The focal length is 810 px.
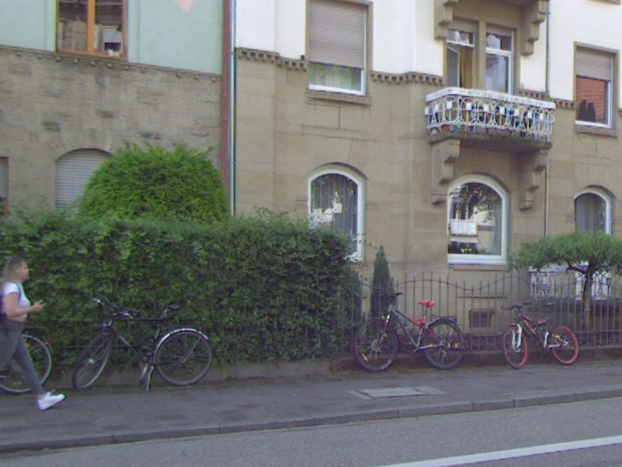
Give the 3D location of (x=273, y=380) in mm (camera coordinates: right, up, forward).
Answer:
(-471, -1844, 10704)

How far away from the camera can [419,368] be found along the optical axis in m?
11.5

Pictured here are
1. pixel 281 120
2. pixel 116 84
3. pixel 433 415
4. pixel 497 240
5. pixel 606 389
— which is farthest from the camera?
pixel 497 240

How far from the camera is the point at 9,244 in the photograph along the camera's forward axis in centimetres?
1021

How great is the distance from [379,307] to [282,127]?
7.06 m

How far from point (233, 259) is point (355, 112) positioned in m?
8.21

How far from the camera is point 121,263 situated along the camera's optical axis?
10534 mm

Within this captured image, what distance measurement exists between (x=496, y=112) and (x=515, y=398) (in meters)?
10.1

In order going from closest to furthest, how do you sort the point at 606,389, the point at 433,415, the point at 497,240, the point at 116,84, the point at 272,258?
the point at 433,415 < the point at 606,389 < the point at 272,258 < the point at 116,84 < the point at 497,240

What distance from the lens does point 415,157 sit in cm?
1848

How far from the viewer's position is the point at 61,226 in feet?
34.2

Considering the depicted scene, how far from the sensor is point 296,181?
58.8ft

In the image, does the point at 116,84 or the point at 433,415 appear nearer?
the point at 433,415

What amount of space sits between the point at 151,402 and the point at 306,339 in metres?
2.92

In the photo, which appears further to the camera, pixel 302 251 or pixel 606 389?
pixel 302 251

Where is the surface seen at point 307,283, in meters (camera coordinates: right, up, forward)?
(-0.03, -0.68, 11.49)

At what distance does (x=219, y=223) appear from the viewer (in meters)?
11.2

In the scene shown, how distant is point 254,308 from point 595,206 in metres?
13.7

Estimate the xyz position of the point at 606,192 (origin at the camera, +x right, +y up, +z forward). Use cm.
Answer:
(804, 110, 2120)

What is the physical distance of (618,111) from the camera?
21.2 metres

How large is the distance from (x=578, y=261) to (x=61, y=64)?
11.5 metres

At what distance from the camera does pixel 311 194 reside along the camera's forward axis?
18722 mm

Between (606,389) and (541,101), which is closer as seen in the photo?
(606,389)
